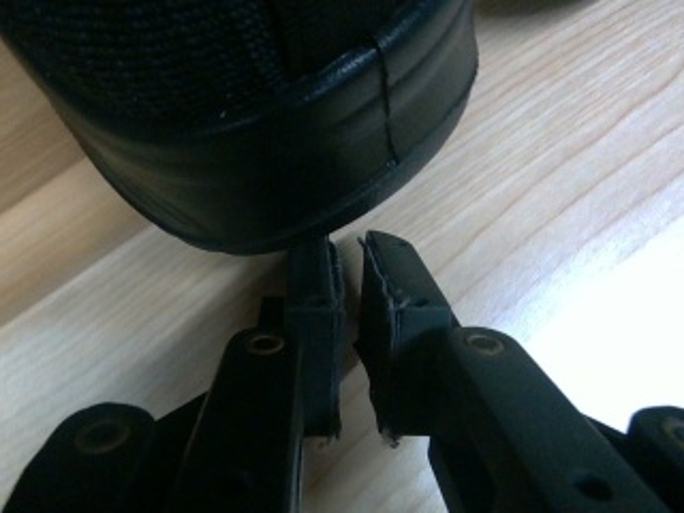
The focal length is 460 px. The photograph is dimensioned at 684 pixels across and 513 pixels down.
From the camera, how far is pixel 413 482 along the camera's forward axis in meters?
0.103

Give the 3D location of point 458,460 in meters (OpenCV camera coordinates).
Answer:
(0.017, 0.030, 0.070)

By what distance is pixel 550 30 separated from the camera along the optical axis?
12.6 centimetres

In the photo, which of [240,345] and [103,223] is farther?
[103,223]

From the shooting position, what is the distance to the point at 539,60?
125 mm

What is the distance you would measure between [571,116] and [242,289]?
3.69 inches

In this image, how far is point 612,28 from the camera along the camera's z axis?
0.414ft

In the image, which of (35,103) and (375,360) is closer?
(375,360)

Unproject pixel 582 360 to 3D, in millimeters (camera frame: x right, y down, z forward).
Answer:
(54, 23, 109)

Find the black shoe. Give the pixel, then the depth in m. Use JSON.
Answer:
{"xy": [246, 118], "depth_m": 0.061}

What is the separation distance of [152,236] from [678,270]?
0.127 m

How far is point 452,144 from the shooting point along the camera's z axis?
12.1 centimetres

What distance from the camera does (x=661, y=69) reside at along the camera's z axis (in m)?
0.124

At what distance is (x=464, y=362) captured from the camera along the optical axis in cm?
6.8

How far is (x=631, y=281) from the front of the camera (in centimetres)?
11.3

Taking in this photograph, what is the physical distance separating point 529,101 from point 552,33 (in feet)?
0.068

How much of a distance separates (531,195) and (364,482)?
7.8 cm
